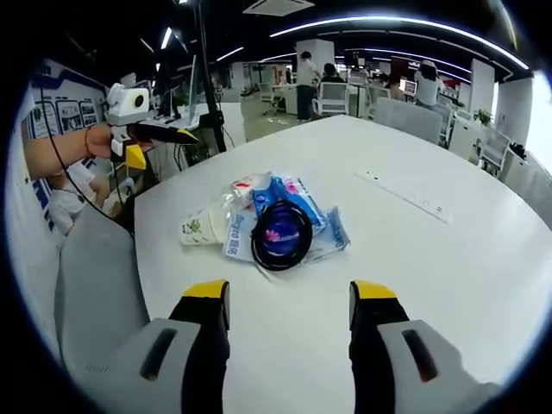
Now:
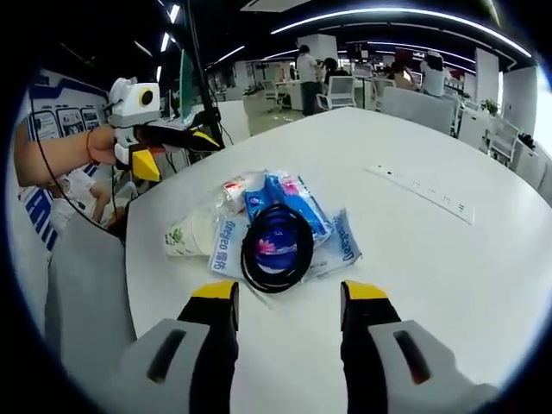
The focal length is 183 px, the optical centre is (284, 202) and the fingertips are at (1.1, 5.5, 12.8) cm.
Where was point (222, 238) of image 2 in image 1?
[233, 228]
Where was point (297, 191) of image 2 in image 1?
[297, 190]
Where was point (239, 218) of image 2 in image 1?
[247, 212]
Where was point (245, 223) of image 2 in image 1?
[253, 217]
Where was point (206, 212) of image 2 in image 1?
[220, 206]
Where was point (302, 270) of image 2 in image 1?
[302, 254]
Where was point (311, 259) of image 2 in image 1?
[309, 245]
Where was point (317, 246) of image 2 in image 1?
[314, 235]
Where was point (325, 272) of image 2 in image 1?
[320, 255]
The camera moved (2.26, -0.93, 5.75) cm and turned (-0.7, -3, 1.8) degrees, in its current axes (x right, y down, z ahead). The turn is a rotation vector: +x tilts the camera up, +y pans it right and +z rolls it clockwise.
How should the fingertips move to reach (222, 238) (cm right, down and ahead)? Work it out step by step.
Match in image 1: (233, 228)
Lens distortion: too large to triangulate
Depth ≈ 26.5 cm
Right of the camera ≈ -9.6 cm
Down from the camera ≈ 5.6 cm
From the fingertips = (right, down, depth) − fingertips = (-9.6, 5.6, 26.5) − (1.1, 5.5, 12.8) = (-10.7, 0.1, 13.7) cm
Between the fingers? no
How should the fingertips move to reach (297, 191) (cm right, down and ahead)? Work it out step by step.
Match in image 1: (297, 190)
Lens distortion: small
With the camera's turn undone = (297, 190) rotated by (0.7, 3, -1.8) degrees = (306, 187)
Parallax in x = 306 − 297 = 9 px, too small to triangulate
Depth ≈ 28.6 cm
Right of the camera ≈ 1.9 cm
Down from the camera ≈ -1.8 cm
From the fingertips = (right, down, depth) − fingertips = (1.9, -1.8, 28.6) − (1.1, 5.5, 12.8) = (0.8, -7.3, 15.8) cm
Between the fingers? no
